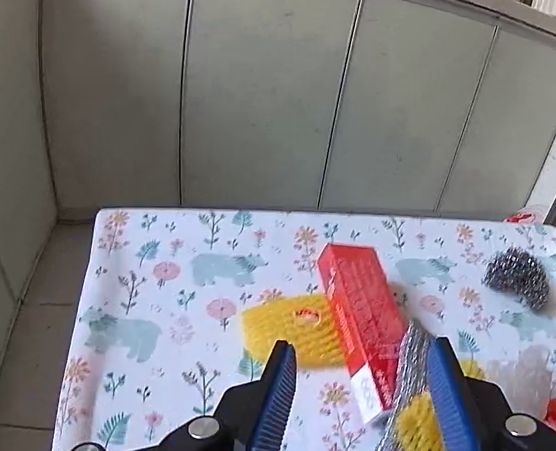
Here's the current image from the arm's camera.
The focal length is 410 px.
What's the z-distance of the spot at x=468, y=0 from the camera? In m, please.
0.859 m
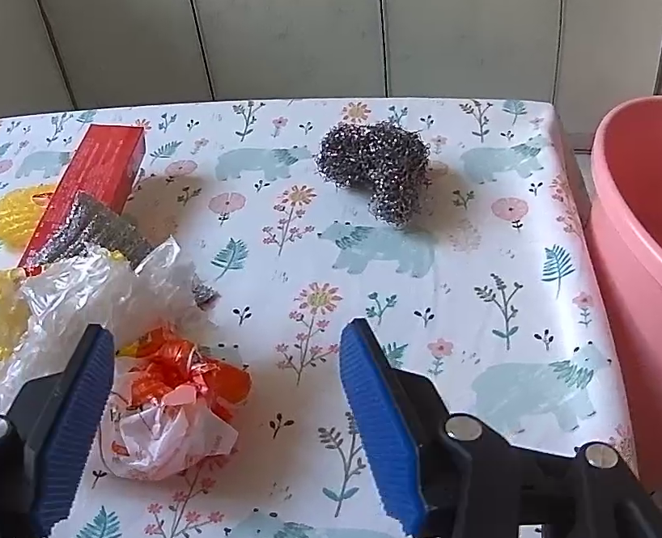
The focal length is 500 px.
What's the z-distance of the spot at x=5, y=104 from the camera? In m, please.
0.838 m
